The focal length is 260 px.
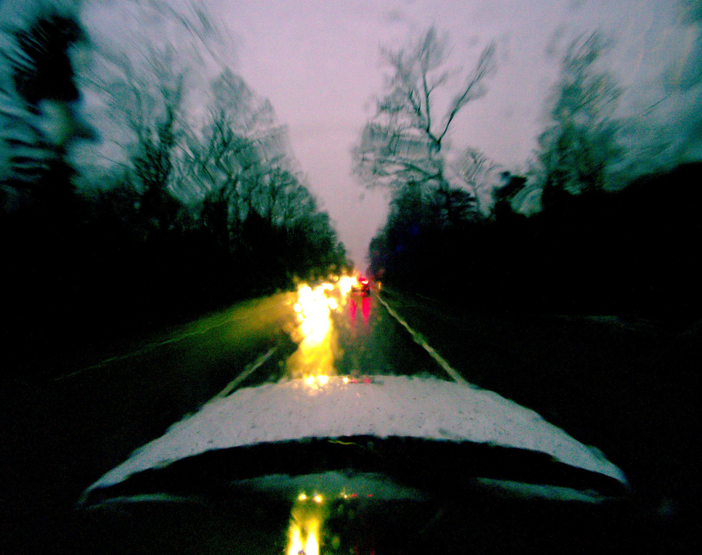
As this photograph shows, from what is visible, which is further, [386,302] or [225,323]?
[386,302]

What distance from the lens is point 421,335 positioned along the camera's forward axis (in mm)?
6588

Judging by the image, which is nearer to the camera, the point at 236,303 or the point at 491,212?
the point at 491,212

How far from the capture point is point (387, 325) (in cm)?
805

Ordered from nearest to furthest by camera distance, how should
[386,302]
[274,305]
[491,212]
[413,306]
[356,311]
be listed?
[413,306]
[386,302]
[274,305]
[491,212]
[356,311]

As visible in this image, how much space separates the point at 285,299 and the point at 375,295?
7.30m

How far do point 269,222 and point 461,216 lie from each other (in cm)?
2782

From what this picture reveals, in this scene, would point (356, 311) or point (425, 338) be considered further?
point (356, 311)

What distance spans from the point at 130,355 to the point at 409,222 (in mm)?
27045

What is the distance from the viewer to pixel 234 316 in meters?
12.3

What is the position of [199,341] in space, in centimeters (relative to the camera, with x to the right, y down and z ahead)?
(-415, 170, 695)

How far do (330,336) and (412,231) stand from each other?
2567cm

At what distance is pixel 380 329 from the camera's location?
7.54 m

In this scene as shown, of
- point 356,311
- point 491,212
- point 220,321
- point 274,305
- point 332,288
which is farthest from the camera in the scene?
point 332,288

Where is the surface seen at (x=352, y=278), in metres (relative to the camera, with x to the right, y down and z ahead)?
(-0.27, 0.17, 21.67)

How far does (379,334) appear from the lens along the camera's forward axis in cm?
703

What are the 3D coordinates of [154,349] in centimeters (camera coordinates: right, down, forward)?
(-501, 182, 653)

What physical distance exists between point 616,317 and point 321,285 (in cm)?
1871

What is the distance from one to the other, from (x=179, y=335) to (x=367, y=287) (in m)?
15.3

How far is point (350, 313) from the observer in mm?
21550

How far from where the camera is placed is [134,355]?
19.5 ft

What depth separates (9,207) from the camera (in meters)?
15.6

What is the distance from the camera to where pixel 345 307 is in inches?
851
